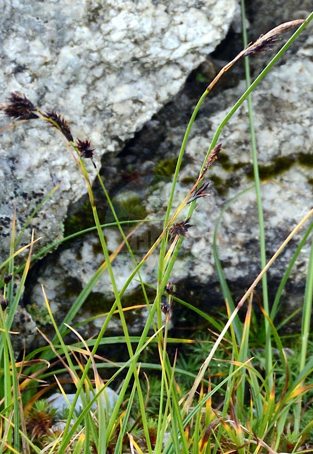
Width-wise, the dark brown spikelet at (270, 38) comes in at 0.004 m.
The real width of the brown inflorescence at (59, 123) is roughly 0.004 m.
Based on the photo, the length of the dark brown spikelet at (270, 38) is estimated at 0.023 m.
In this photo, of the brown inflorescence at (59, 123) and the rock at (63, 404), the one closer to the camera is the brown inflorescence.
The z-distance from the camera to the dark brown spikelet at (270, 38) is 0.201 m.
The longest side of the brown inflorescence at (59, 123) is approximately 0.012 m.
